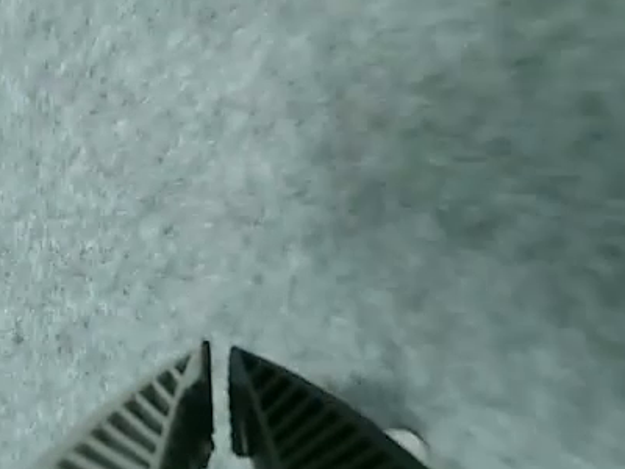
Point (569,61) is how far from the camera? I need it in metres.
Estimated at 0.166 m.
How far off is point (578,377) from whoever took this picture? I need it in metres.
0.158 m or so.
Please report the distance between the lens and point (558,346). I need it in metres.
Point (558,346) sits about 0.160 m away.
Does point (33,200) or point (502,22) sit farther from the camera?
My answer is point (33,200).
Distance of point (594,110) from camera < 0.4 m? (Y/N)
Y
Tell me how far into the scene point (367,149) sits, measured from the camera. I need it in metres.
Depth: 0.186 m.
